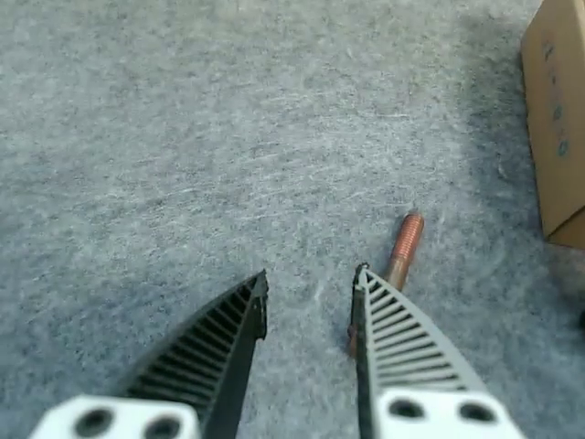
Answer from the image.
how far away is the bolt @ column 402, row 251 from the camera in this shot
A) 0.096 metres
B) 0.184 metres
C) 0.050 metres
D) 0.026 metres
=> B) 0.184 metres
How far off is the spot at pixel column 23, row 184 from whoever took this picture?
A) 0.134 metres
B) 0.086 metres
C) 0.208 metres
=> C) 0.208 metres
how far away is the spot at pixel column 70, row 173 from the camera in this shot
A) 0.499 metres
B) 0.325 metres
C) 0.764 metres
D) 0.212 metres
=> D) 0.212 metres
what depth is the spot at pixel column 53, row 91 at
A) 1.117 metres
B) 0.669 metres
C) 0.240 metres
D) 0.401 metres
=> C) 0.240 metres
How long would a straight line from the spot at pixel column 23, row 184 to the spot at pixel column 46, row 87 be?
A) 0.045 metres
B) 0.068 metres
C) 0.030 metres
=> B) 0.068 metres
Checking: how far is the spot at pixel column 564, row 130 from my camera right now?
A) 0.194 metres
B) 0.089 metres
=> A) 0.194 metres
